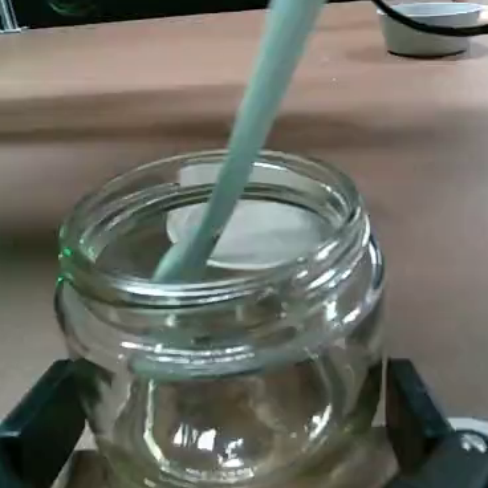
> How far are the fingers' ends from the jar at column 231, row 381? Reply in plain English.
Roughly 47mm.
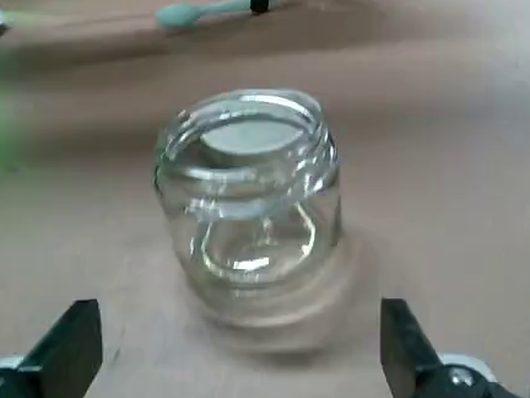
> How far are the fingers' ends from the jar? Reply in plain English.
Roughly 66mm.
